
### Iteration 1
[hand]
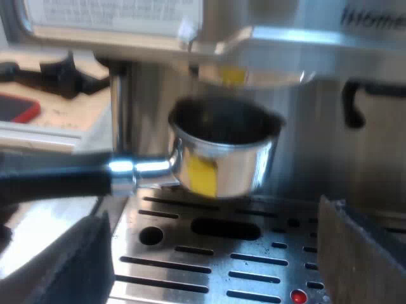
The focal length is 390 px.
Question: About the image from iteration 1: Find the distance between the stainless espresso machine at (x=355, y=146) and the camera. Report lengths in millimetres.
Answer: 307 mm

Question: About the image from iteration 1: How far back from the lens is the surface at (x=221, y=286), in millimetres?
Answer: 269 mm


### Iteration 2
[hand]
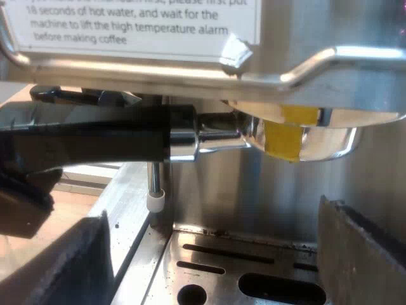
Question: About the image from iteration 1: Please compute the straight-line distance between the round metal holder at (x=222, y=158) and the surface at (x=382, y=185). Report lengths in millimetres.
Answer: 192 mm

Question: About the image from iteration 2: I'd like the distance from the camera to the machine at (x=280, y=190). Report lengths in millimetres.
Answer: 267 mm


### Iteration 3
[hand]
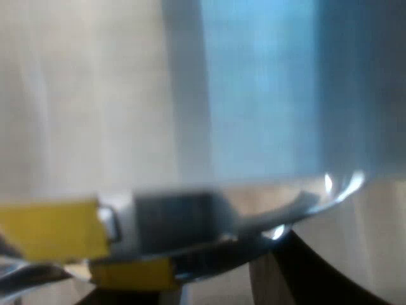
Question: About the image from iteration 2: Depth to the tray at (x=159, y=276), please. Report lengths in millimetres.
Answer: 266 mm

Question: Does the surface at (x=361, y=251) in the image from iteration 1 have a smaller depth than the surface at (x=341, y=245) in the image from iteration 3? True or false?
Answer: true

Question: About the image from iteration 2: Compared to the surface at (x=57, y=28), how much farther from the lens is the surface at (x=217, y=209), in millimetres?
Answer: 179 mm

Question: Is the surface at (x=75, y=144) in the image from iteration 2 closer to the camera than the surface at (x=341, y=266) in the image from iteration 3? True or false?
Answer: true

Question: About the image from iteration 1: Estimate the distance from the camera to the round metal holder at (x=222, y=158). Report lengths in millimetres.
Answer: 189 mm

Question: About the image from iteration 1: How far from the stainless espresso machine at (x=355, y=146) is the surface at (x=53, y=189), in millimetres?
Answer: 224 mm

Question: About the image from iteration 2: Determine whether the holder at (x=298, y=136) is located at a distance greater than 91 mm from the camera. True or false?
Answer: true

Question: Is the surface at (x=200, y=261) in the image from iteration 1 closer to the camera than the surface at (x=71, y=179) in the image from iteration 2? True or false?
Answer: true

